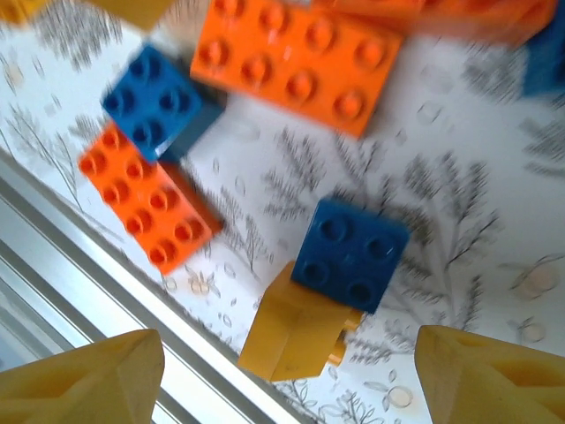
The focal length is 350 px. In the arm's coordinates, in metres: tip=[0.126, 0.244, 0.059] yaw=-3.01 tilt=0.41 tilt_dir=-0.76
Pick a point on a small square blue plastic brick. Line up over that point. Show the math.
Small square blue plastic brick: pixel (351, 253)
Where the gripper would land: (302, 318)
Gap right in the image ≈ 0.015 m
Gap up in the image ≈ 0.018 m
Image right, in the arm's axes = (cos(yaw), sin(yaw)) = (cos(-3.01), sin(-3.01)) = (-0.991, -0.131)
Image up, in the arm's axes = (-sin(yaw), cos(yaw)) = (0.131, -0.991)
Move = gap right * image right + gap up * image up = 0.015 * (-0.991, -0.131) + 0.018 * (0.131, -0.991) = (-0.013, -0.020) m
Target = tip + move = (0.126, 0.244) + (-0.013, -0.020) = (0.113, 0.224) m
Distance to move = sqrt((-0.013)^2 + (-0.020)^2) = 0.024 m
Already lined up (within 0.02 m)? 0.024 >= 0.02, so no
